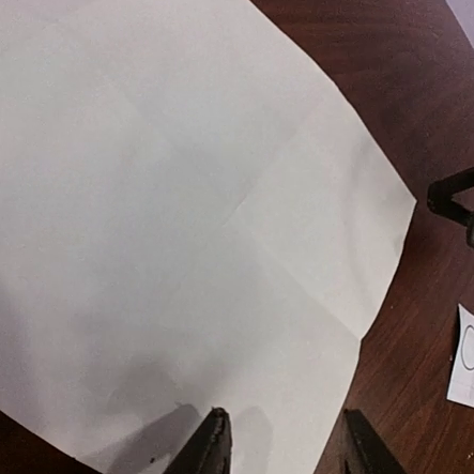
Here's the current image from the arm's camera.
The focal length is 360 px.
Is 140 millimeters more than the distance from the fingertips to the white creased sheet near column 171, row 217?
Yep
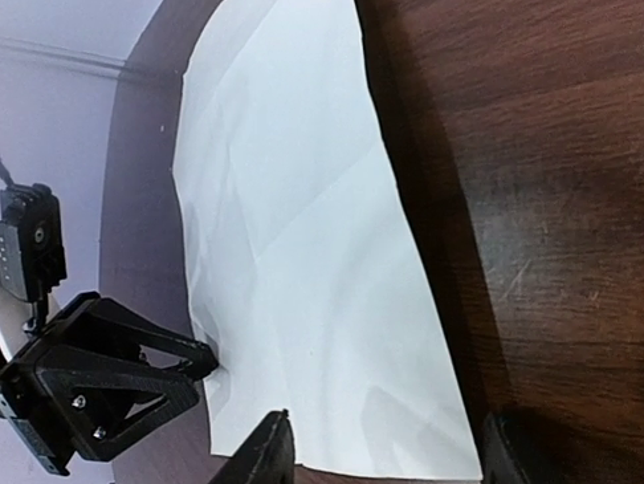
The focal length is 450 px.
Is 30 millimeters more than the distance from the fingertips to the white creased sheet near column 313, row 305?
Nope
